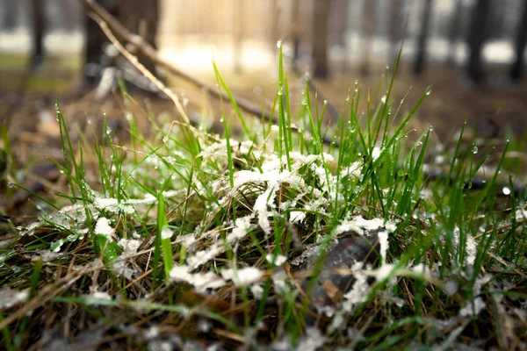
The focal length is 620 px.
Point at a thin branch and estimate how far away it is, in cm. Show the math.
Pixel: (141, 67)
Edge pixels: (92, 14), (190, 123)
Apparent span = √((190 - 92)² + (123 - 14)²) = 147 px
Actual span ≈ 9.0 cm
Distance = focal length · actual span / apparent span = 620 · 9.0 / 147 = 38.0 cm
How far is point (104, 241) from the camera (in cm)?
29.5
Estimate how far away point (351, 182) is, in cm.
30.9
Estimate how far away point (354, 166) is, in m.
0.322
